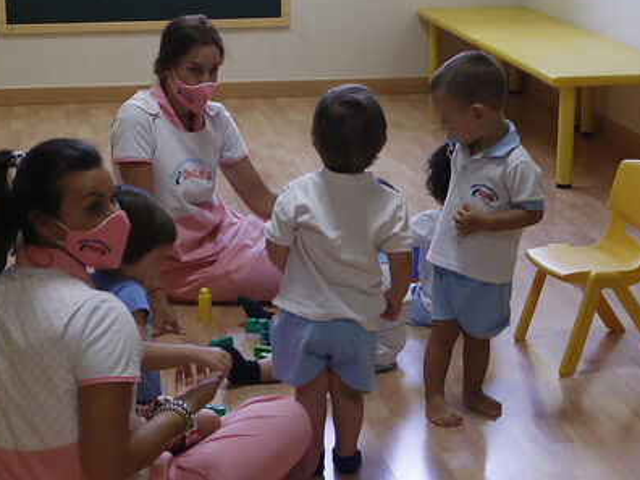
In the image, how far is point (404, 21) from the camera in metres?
7.47

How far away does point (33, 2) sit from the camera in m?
6.97

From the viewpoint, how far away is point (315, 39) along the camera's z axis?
7.39m

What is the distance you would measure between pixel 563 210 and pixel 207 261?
1717 millimetres

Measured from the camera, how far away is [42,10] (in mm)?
7001

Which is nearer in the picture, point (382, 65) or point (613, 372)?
point (613, 372)

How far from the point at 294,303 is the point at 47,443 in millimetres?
772

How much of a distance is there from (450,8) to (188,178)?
402cm

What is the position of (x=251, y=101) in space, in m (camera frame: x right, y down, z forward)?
(-0.40, -0.82, 7.23)

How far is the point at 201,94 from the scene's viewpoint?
12.0 feet

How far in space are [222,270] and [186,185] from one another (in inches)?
11.8

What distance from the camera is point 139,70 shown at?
23.6 feet

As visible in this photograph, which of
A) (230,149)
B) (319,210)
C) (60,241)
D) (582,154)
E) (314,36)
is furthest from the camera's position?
(314,36)

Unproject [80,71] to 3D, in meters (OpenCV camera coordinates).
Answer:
(-1.40, -0.98, 7.15)

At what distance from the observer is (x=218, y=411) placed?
10.0 ft

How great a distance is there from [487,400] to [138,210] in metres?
1.25

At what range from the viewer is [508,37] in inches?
248

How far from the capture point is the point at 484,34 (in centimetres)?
642

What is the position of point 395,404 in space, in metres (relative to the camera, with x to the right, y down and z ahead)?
(0.19, 0.42, 3.16)

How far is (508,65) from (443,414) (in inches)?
185

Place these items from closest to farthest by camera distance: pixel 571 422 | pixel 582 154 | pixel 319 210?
1. pixel 319 210
2. pixel 571 422
3. pixel 582 154

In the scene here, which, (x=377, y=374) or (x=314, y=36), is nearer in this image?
(x=377, y=374)

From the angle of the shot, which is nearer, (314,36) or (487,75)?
(487,75)
